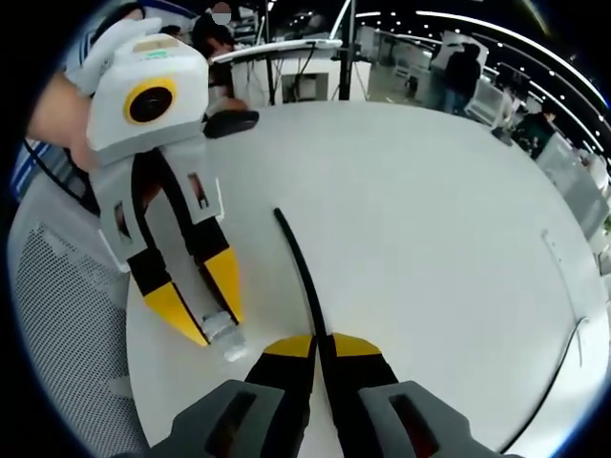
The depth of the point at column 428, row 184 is 215mm.
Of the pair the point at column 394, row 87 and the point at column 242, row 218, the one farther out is the point at column 394, row 87.
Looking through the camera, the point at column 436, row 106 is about 2100mm away.
